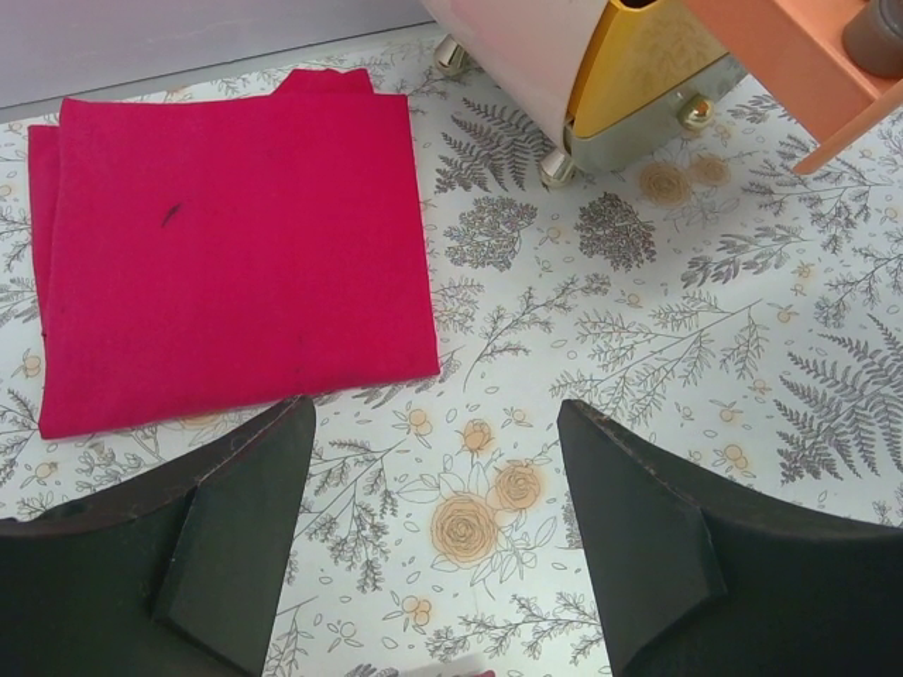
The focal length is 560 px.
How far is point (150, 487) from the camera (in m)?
0.085
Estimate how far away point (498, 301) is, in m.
0.375
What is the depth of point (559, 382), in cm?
35.9
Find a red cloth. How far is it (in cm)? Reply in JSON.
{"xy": [236, 264], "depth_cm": 35.1}
